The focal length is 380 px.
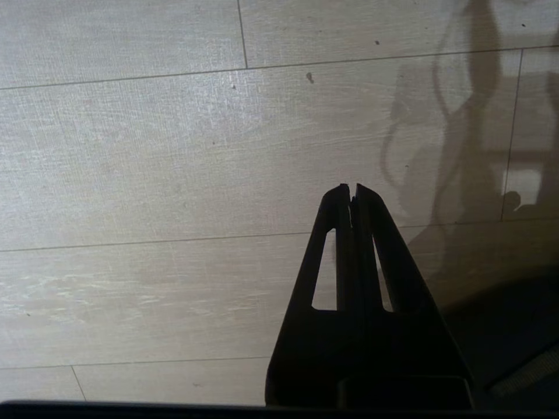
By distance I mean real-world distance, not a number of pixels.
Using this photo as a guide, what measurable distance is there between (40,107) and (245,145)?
0.229 m

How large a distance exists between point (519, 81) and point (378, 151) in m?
0.163

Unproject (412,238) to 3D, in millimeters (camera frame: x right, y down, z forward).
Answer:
(166, 36, 455)

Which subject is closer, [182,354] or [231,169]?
[231,169]

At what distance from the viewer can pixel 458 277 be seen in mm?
469

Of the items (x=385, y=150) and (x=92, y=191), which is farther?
(x=92, y=191)

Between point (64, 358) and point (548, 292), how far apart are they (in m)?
0.687

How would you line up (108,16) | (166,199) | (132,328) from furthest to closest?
1. (132,328)
2. (166,199)
3. (108,16)

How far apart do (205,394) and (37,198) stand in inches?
14.29

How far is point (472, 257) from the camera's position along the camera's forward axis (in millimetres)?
456

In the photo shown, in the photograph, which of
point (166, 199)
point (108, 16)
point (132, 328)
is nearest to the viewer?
point (108, 16)

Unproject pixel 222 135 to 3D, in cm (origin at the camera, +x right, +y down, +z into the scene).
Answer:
(-6.1, -8.3, 43.3)

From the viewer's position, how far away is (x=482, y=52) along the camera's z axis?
1.208 ft

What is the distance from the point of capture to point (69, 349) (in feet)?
1.921

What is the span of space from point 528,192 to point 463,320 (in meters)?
0.178

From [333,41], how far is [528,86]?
0.697 feet

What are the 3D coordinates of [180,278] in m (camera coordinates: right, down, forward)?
(-0.128, 0.091, 0.514)

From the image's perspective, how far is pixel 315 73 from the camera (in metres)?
0.396

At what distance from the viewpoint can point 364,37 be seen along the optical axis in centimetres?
37.7

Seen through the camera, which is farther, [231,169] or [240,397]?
[240,397]

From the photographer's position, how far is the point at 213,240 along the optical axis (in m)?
0.486

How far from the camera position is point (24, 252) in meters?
0.525

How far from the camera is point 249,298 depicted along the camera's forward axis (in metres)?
0.514
